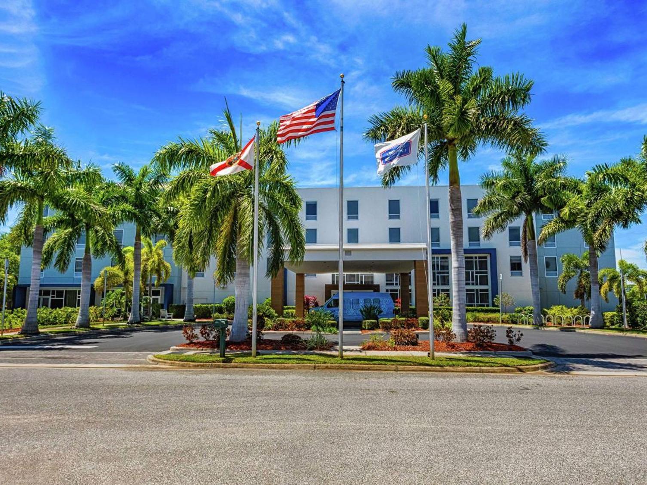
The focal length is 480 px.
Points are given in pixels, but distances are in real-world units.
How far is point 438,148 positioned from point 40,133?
17412 mm

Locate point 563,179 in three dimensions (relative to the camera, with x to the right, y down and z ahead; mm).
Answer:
(14884, -3885, 29445)

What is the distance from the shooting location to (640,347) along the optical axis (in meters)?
17.6

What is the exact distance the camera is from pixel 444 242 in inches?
1735

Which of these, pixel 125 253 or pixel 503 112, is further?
pixel 125 253

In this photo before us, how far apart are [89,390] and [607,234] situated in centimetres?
2587

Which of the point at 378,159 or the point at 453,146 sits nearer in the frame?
the point at 378,159

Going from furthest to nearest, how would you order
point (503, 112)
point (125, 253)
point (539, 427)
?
1. point (125, 253)
2. point (503, 112)
3. point (539, 427)

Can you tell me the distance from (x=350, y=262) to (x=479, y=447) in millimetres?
25720

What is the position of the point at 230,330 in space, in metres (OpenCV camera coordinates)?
(-3.28, 3.13, 17.03)

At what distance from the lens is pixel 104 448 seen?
5620mm

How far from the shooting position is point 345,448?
5.63 metres

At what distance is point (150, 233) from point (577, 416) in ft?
94.4

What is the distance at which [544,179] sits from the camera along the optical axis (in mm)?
29950

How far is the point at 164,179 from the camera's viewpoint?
32.1m

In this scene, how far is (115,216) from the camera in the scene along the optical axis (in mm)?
29773

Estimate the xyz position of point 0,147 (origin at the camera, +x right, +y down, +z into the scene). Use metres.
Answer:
(-13.28, -3.91, 20.03)

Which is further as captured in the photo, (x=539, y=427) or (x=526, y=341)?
(x=526, y=341)

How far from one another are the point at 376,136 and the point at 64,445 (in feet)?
46.6

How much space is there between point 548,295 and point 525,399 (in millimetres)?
39588

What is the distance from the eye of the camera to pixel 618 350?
55.2ft

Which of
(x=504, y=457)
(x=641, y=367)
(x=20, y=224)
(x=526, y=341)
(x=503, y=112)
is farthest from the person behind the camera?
(x=20, y=224)

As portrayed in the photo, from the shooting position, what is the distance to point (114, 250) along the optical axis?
29269mm
